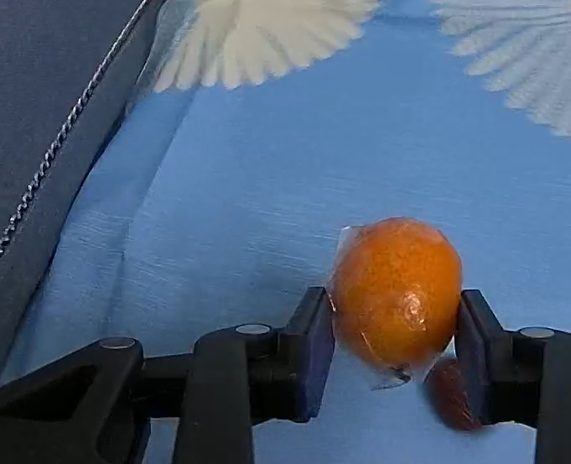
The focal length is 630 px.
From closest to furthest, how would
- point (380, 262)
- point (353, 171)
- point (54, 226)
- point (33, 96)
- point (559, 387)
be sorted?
point (559, 387) < point (380, 262) < point (33, 96) < point (54, 226) < point (353, 171)

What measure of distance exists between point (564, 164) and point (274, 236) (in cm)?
16.3

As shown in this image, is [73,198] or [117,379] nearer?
[117,379]

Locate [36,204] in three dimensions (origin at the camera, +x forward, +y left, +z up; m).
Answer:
(0.274, 0.116, 0.010)

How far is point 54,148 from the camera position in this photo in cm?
28.4

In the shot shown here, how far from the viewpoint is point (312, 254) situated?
0.956 feet

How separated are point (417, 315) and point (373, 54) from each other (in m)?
0.26

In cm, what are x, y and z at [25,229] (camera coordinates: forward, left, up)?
(26.7, 11.8, -0.2)

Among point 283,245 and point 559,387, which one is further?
point 283,245

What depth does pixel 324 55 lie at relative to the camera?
37.2 centimetres

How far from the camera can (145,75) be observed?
1.195 feet

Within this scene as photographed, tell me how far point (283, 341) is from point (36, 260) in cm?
19.8

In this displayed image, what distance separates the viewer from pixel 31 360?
256mm

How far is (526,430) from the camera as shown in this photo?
0.785ft

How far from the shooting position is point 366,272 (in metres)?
0.15

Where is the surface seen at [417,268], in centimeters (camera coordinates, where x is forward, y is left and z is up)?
(14.5, -3.1, -0.9)

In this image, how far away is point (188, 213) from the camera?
302 mm

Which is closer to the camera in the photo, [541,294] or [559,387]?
[559,387]

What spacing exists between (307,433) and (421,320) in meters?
0.12

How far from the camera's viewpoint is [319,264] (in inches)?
11.38

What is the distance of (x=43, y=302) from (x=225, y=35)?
20.7 cm

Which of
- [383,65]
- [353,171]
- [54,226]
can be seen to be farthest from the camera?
[383,65]

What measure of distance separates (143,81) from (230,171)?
3.67 inches
